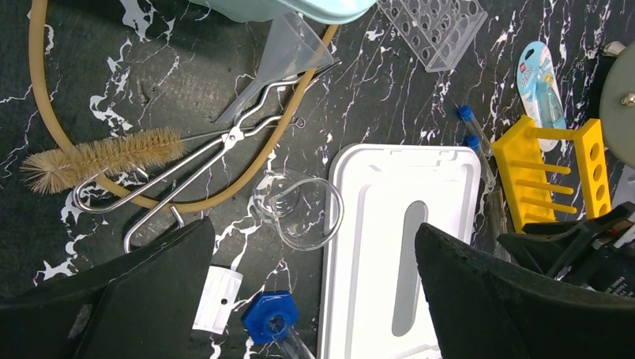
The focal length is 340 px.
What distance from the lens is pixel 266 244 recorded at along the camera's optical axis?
0.322 m

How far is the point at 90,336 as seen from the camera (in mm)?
69

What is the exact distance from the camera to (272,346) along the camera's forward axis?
0.346 m

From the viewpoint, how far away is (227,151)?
28.9cm

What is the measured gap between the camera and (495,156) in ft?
1.502

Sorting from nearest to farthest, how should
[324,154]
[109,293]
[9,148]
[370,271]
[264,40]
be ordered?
[109,293], [9,148], [264,40], [324,154], [370,271]

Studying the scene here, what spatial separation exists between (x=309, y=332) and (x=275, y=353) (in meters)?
0.042

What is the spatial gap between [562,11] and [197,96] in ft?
1.686

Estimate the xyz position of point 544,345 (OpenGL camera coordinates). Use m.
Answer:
(0.043, -0.032, -0.064)

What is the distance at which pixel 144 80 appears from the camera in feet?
0.824

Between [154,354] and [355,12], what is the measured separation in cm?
15.9

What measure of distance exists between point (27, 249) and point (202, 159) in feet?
0.443

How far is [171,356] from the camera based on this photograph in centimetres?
10.8

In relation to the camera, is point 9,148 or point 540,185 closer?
point 9,148

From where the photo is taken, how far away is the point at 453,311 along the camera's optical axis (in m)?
0.106

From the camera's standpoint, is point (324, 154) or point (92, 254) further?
point (324, 154)

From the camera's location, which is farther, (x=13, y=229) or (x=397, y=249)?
(x=397, y=249)

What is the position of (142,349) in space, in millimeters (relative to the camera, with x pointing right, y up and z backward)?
(-47, -46, -89)

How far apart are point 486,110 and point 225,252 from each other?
36.3cm

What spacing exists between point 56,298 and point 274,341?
1.000 ft

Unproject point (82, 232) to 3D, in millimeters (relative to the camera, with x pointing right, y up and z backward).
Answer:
(-174, -39, -249)

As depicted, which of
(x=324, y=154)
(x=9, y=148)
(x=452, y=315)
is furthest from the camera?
(x=324, y=154)

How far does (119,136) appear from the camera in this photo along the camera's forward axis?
238 mm
